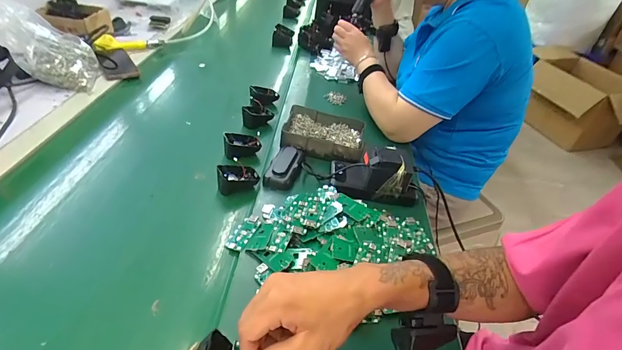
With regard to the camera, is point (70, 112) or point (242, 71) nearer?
point (70, 112)

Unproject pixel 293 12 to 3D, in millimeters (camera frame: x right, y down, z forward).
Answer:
(-73, -684, 1480)

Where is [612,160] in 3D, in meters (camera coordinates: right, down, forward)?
(1.895, -0.094, 2.213)

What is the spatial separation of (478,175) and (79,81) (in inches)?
37.14

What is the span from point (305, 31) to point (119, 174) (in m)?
0.81

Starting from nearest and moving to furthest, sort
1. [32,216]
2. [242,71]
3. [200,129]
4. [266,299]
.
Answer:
[266,299]
[32,216]
[242,71]
[200,129]

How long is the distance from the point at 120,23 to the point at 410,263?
1.18 metres

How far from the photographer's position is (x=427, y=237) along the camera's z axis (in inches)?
22.29

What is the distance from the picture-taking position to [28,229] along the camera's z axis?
492mm

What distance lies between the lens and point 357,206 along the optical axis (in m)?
0.55

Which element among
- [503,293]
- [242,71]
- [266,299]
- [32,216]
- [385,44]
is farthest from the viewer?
[242,71]

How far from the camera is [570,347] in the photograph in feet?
0.90

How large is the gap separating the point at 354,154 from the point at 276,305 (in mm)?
431

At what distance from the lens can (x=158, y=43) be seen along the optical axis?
3.391ft

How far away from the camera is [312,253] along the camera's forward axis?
48.3 centimetres

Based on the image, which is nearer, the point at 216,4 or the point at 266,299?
the point at 266,299

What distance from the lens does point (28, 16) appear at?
2.633 ft

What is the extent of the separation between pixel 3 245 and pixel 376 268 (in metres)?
0.49

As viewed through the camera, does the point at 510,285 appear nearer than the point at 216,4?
Yes

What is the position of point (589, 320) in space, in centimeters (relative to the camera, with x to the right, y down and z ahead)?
(20.7, 10.8, 26.2)

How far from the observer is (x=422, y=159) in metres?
0.83

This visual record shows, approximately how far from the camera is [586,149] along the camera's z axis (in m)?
2.21

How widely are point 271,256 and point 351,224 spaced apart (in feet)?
0.44
